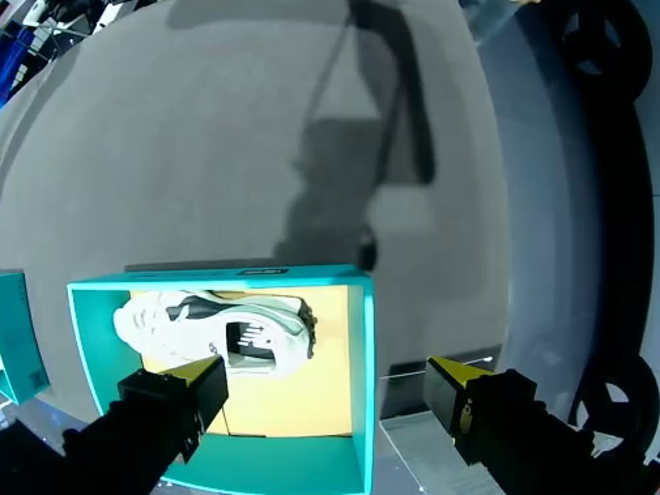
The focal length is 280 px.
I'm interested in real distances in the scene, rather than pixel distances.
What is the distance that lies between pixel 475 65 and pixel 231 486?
79.7 cm

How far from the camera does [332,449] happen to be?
0.347 m

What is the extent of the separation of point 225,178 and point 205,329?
8.38 inches

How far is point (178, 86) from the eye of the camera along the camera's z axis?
36.1 centimetres

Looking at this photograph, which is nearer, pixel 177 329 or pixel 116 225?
pixel 177 329

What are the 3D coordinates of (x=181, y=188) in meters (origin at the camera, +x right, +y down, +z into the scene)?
(-0.225, -0.091, 0.369)

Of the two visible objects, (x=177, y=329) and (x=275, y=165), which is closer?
(x=177, y=329)

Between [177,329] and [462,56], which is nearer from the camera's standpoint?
[177,329]

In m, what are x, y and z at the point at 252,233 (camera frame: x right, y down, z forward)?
(-0.107, -0.021, 0.376)

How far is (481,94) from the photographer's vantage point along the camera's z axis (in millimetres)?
387

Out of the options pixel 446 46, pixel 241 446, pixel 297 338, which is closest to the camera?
pixel 297 338

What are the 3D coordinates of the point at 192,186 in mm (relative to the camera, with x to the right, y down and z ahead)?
(-204, -93, 370)

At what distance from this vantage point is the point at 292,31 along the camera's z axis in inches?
14.44

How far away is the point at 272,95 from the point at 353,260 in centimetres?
27.8

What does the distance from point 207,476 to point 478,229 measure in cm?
56.4

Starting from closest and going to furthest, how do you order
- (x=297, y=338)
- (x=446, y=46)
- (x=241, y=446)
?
1. (x=297, y=338)
2. (x=241, y=446)
3. (x=446, y=46)

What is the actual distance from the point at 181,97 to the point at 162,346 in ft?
1.261

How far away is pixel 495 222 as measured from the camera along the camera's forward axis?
39.4 cm

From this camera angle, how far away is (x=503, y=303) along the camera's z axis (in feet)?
1.311

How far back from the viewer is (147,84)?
35.7cm

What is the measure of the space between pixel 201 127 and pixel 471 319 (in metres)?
0.524

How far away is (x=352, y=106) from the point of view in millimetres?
377

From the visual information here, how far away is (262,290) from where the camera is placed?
0.376 metres
